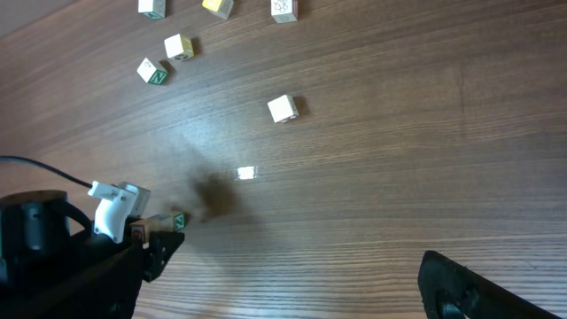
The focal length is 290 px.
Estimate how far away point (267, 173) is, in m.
0.448
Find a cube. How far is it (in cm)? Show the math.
Pixel: (282, 105)
Edge pixels: (271, 114), (294, 105)
Span in the image = sqrt((294 - 271)^2 + (114 - 105)^2) = 25 px
Actual span: about 3.5 cm
Depth = focal length * actual span / span in the image = 290 * 3.5 / 25 = 40.6 cm
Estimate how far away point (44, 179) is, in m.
0.614
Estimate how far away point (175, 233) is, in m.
0.439
